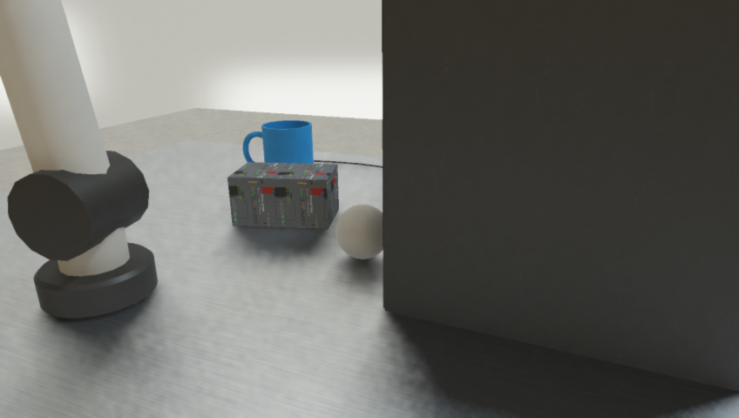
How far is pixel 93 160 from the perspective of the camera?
0.479 meters

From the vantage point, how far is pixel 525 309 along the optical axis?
43.6 cm

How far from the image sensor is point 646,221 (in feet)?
1.233

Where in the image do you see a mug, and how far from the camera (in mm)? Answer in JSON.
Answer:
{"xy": [283, 142], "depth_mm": 855}

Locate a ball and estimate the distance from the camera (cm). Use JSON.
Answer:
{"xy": [360, 231], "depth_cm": 57.2}

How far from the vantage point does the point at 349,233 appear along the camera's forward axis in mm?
575

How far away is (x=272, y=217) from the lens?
0.698m

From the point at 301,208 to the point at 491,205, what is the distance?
0.325 meters

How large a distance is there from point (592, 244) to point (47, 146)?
1.492 ft

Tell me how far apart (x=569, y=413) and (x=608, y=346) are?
0.256ft

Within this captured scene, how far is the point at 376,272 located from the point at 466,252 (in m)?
0.154

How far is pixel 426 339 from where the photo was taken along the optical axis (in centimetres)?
45.2

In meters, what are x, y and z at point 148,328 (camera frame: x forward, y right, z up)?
(0.473, -0.197, -0.107)

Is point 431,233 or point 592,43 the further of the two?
point 431,233

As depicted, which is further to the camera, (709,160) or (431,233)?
(431,233)

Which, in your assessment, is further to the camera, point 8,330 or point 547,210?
point 8,330

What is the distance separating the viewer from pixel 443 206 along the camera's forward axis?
1.441 feet

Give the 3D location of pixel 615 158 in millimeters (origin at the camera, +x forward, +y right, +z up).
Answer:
(372, 173, 35)

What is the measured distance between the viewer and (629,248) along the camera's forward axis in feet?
1.267

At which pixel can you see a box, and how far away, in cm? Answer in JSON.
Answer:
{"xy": [284, 195], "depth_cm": 68.5}
